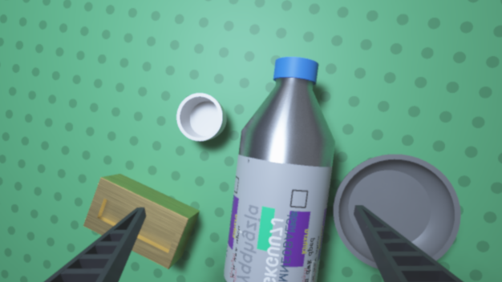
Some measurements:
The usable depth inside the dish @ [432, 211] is 1.5 cm.
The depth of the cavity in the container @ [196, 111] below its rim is 1.8 cm.
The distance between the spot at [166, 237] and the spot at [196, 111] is 10.5 cm.
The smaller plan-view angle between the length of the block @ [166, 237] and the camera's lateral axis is 22 deg.
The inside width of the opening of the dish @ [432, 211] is 7.7 cm.
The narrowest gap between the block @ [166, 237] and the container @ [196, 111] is 5.7 cm.
